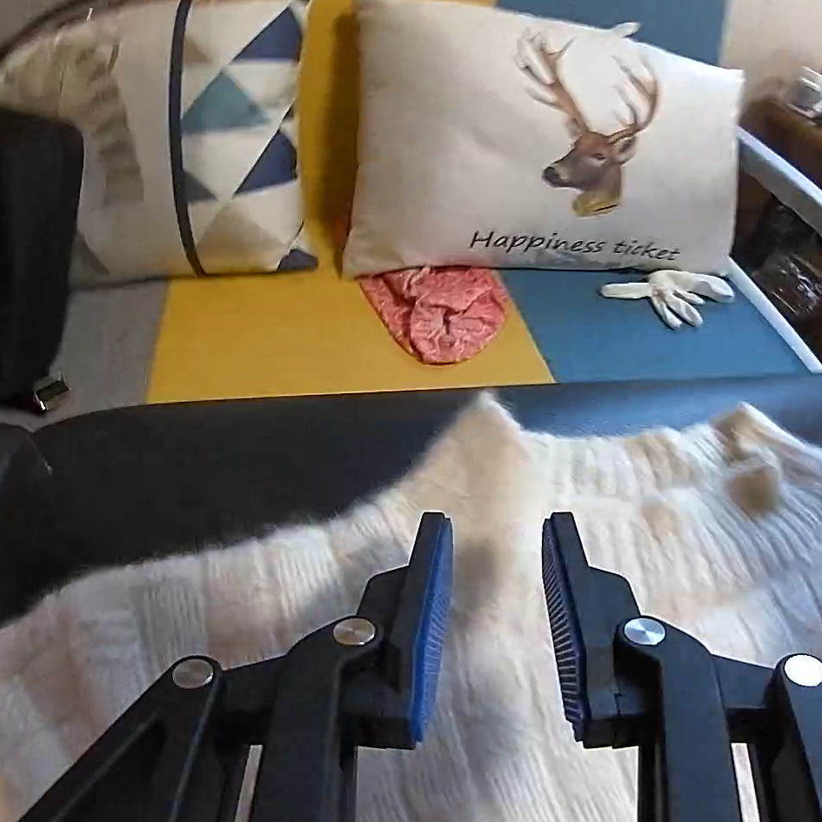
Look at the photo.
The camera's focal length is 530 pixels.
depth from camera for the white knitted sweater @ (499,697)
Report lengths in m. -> 0.123 m from the camera.
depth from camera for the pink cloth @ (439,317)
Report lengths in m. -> 0.526 m from the camera.
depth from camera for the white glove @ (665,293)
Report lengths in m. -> 0.635 m from the camera.
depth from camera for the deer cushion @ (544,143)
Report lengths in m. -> 0.517 m from the camera.
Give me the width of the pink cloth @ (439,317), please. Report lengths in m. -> About 0.134 m.
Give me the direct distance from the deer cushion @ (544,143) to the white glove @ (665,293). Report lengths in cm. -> Close to 24.4 cm.
